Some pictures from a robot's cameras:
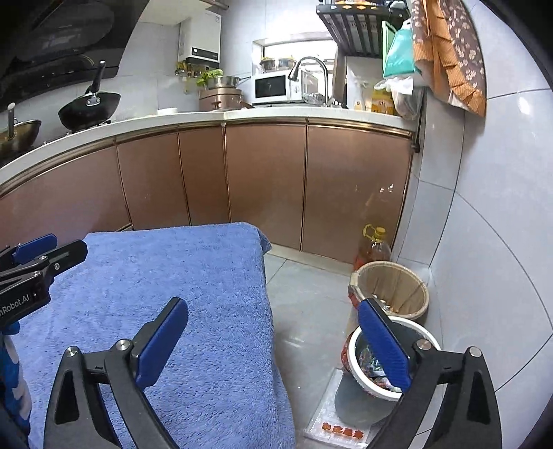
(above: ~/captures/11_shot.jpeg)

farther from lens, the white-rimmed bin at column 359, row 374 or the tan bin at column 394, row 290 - the tan bin
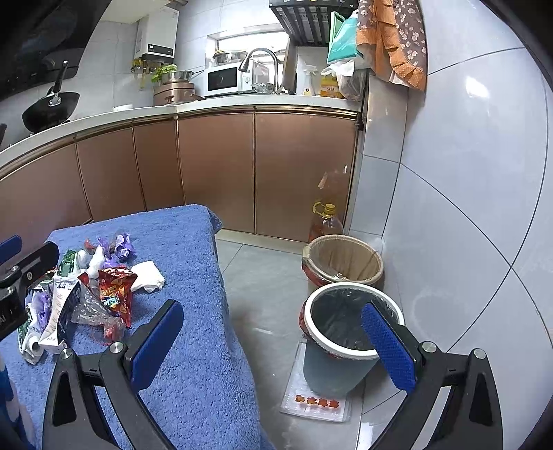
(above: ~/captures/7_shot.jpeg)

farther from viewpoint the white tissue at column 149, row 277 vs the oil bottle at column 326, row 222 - the oil bottle
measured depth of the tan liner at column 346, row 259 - 0.83 meters
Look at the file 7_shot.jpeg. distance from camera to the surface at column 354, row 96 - 0.59 meters
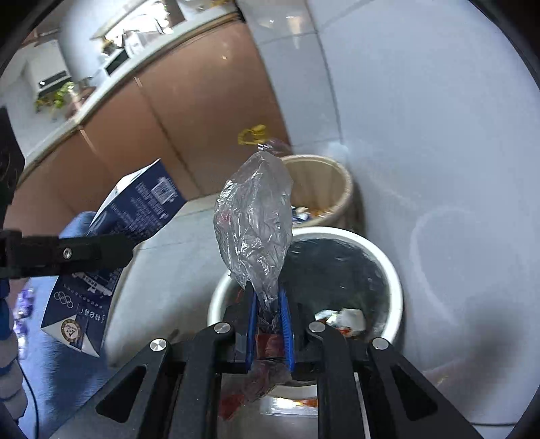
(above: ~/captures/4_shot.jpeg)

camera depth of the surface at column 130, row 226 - 0.11 meters
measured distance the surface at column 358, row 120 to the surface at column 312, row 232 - 0.21 meters
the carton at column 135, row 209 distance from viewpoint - 0.11 meters
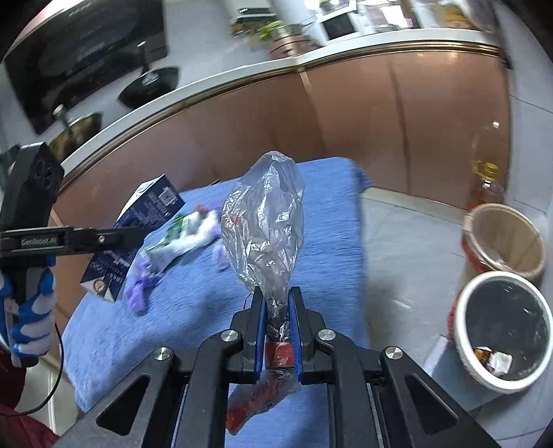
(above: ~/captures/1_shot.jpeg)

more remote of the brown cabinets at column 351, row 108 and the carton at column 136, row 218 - the brown cabinets
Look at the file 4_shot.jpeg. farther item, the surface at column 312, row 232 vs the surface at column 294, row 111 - the surface at column 294, row 111
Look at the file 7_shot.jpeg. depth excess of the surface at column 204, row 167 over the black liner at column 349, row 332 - 0.46 meters
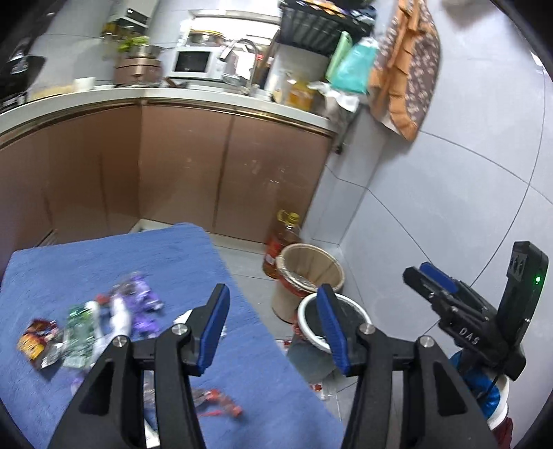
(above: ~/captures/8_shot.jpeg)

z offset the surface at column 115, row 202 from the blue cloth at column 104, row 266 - 0.42 meters
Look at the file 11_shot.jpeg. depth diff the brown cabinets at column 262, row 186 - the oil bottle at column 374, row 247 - 0.24 meters
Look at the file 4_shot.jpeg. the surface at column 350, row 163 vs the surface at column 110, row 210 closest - the surface at column 110, row 210
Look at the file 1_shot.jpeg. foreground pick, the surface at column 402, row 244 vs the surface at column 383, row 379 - the surface at column 383, row 379
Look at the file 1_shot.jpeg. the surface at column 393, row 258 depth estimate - 0.76 meters
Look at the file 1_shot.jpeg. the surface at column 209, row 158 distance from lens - 0.75 meters
